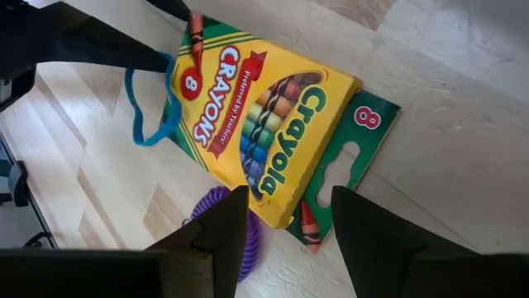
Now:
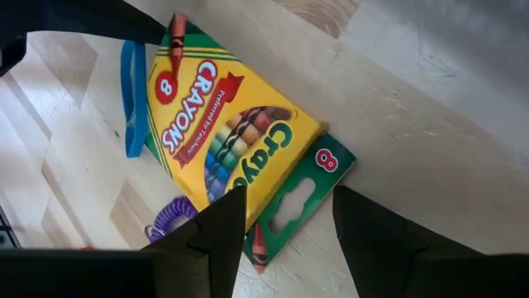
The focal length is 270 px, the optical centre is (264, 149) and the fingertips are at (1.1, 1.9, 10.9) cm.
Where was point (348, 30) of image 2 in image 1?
[387, 21]
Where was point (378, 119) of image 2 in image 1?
[424, 112]
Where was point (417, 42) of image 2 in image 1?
[466, 27]
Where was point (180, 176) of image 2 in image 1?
[216, 167]
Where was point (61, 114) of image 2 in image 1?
[95, 124]
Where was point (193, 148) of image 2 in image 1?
[225, 135]
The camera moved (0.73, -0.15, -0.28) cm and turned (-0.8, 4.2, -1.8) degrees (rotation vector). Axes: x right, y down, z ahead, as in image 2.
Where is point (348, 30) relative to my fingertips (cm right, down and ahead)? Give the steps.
In image 1: (387, 21)
Lens distortion: small
With the camera's turn undone = (387, 21) rotated by (0.8, -4.2, 1.8) degrees = (368, 24)
Shift in x = 368 − 348 = 20 px
Pixels from centre = 368 − 264 = 104 px
Depth = (focal length × move right − pixels from centre × move ahead) / shift = (270 × 0.73 − 104 × (-0.28)) / 20 = (197.1 − (-29.12)) / 20 = 226.22 / 20 = 11.3 cm
Right of the camera = (x − centre x) × depth / focal length = (348 − 264) × 11.3 / 270 = 3.5 cm
Down from the camera = (y − centre y) × depth / focal length = (30 − 149) × 11.3 / 270 = -5.0 cm
From the fingertips = (right, down, depth) − fingertips = (3.5, -5.0, 11.3) − (1.1, 1.9, 10.9) = (2.4, -6.9, 0.4) cm
Between the fingers? no
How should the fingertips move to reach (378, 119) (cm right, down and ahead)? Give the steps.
In image 1: (424, 112)
Lens distortion: small
With the camera's turn undone = (424, 112) rotated by (0.8, -4.2, 1.8) degrees = (400, 114)
Shift in x = 400 − 378 = 22 px
Pixels from centre = 400 − 264 = 136 px
Depth = (focal length × move right − pixels from centre × move ahead) / shift = (270 × 0.73 − 136 × (-0.28)) / 22 = (197.1 − (-38.08)) / 22 = 235.18 / 22 = 10.7 cm
Right of the camera = (x − centre x) × depth / focal length = (378 − 264) × 10.7 / 270 = 4.5 cm
Down from the camera = (y − centre y) × depth / focal length = (119 − 149) × 10.7 / 270 = -1.2 cm
From the fingertips = (right, down, depth) − fingertips = (4.5, -1.2, 10.7) − (1.1, 1.9, 10.9) = (3.4, -3.1, -0.2) cm
Between the fingers? no
